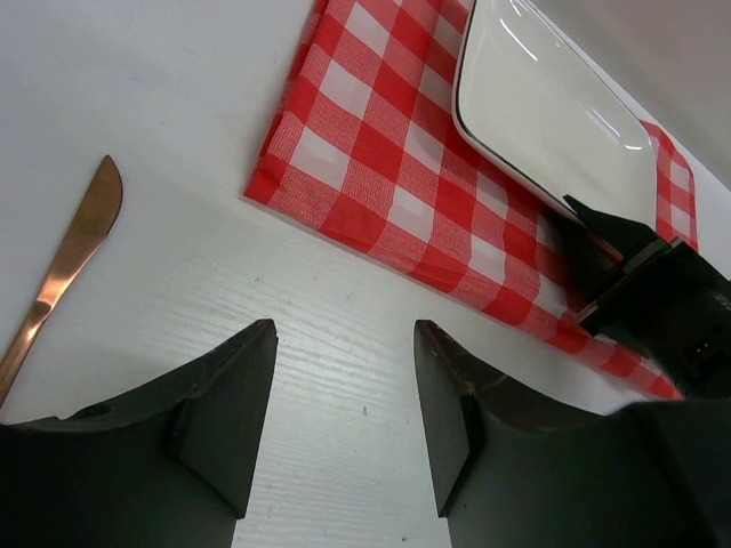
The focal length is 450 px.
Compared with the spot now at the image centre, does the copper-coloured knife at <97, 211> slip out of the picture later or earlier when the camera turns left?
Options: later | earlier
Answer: later
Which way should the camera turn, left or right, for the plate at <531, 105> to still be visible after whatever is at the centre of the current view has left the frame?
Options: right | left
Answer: right
